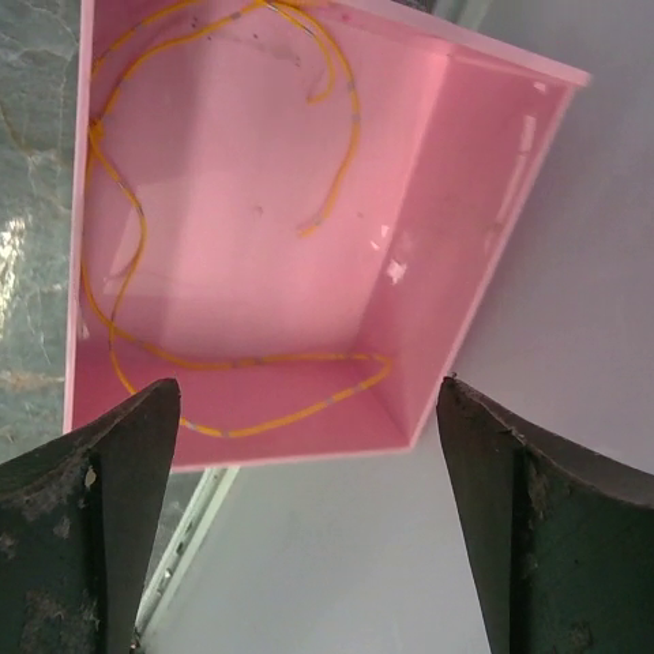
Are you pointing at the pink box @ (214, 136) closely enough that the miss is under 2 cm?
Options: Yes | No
No
